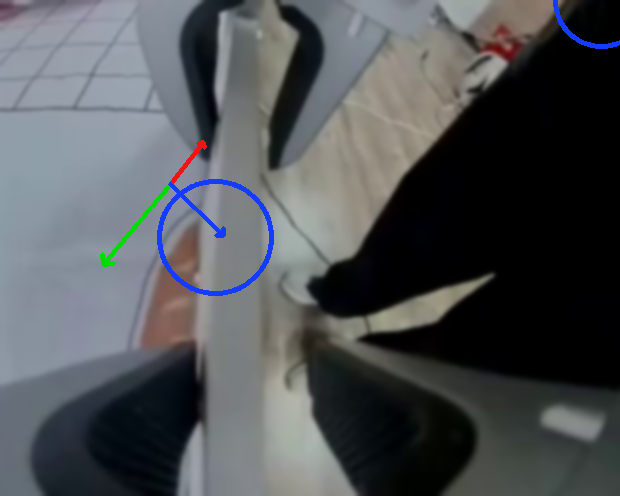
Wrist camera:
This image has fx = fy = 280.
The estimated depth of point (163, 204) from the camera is 6.8 inches.
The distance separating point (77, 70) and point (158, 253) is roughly 8.9 inches.
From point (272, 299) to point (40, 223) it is 32.8 inches.
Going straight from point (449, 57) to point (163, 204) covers 121.0 inches.
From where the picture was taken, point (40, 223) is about 5.3 inches away.
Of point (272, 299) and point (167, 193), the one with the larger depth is point (272, 299).
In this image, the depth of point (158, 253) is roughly 6.3 inches.
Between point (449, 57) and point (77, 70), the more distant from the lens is point (449, 57).
